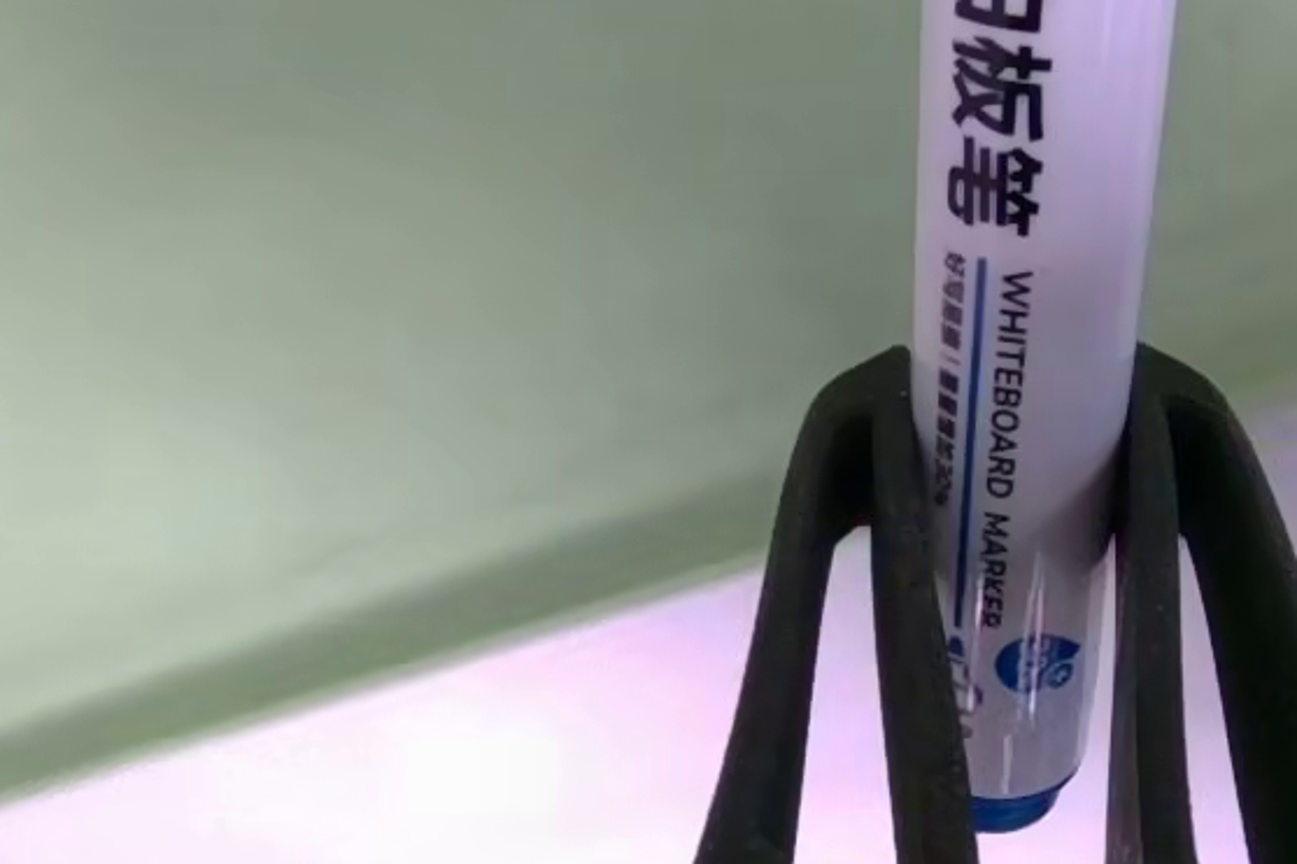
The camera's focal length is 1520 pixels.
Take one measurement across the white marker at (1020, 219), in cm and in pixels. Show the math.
Real span: about 1.6 cm
Edge pixels: (919, 212), (1149, 228)
Span in pixels = sqrt((1149 - 919)^2 + (228 - 212)^2) = 231 px
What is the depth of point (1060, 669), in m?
0.128
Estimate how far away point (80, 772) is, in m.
0.252
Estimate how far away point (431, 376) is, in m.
0.197
